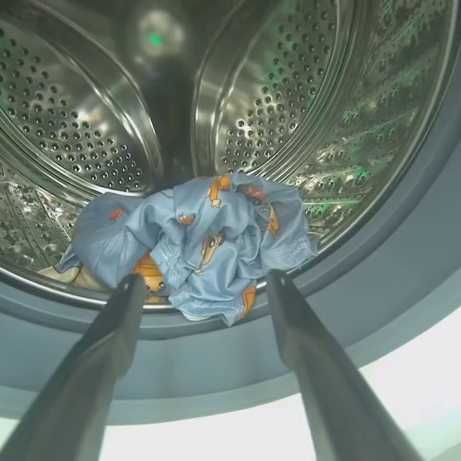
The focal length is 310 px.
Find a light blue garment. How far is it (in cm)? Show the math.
Pixel: (221, 228)
Opposite edges: (170, 303), (215, 178)
Apparent span = √((215 − 170)² + (303 − 178)²) = 133 px
Real span ≈ 9.7 cm
Distance from the camera = focal length × real span / apparent span = 310 × 9.7 / 133 = 22.6 cm
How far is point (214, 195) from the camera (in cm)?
20.6
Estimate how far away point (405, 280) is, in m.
0.17
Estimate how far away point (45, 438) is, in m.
0.06
